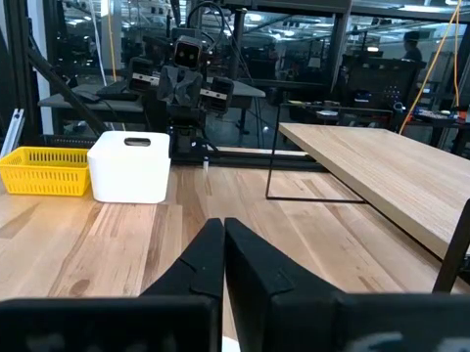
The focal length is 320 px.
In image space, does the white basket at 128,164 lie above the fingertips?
yes
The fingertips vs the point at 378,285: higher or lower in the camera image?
higher
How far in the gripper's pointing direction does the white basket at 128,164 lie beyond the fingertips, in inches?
15.3
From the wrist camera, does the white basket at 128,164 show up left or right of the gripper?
left
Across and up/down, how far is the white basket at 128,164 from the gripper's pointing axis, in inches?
left 4.6 / down 4.2
